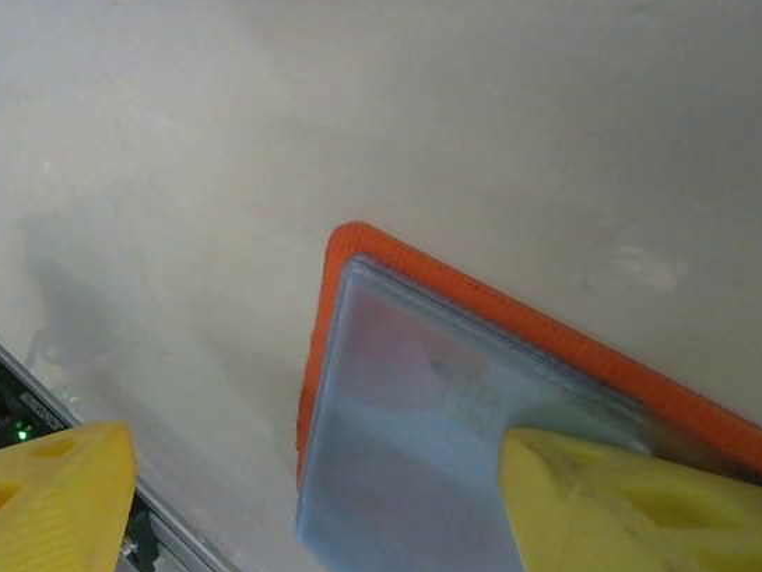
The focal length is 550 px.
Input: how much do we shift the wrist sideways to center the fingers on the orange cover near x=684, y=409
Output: 4.9 centimeters right.
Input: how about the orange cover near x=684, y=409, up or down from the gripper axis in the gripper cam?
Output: Up.
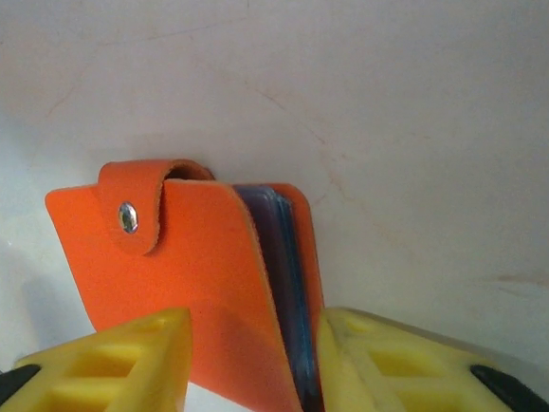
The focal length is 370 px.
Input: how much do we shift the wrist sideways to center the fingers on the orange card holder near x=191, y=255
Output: 1.7 centimeters left.
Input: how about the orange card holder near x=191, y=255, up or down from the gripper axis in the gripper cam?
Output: Up.
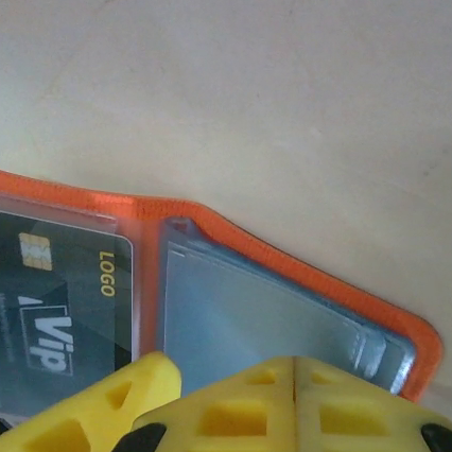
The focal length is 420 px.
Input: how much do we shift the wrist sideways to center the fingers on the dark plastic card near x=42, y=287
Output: 7.3 centimeters left.
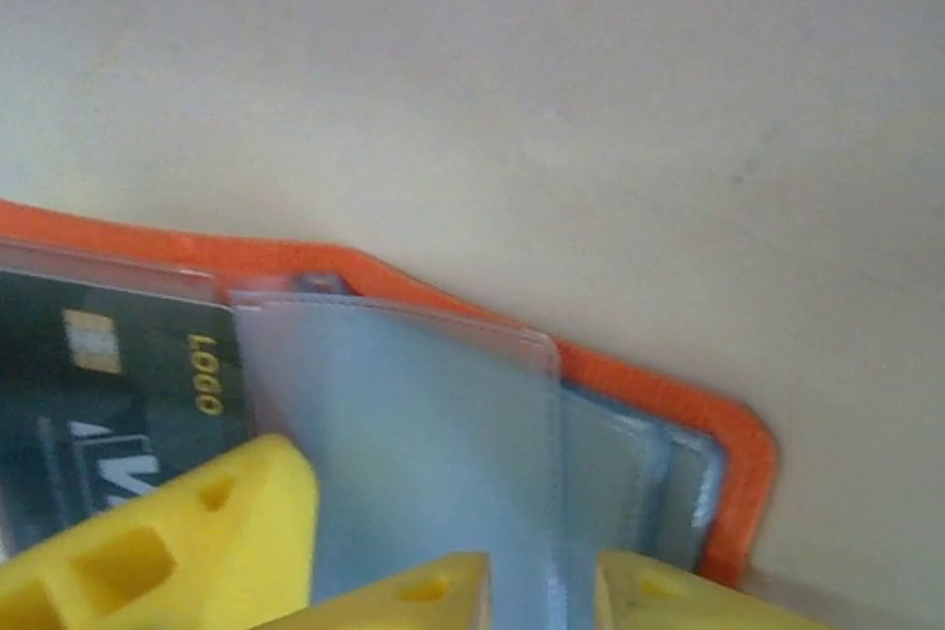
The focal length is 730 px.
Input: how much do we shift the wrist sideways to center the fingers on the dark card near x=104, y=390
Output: 7.1 centimeters left.
